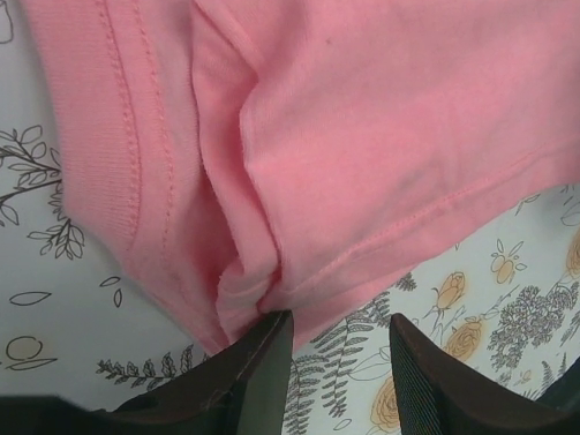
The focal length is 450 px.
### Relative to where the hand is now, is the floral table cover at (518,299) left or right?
Right

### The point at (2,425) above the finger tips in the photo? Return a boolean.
False

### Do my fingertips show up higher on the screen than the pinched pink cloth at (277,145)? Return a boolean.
False

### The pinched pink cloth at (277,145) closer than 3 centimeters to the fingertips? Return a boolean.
False

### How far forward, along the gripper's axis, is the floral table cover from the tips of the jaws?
6.2 centimeters

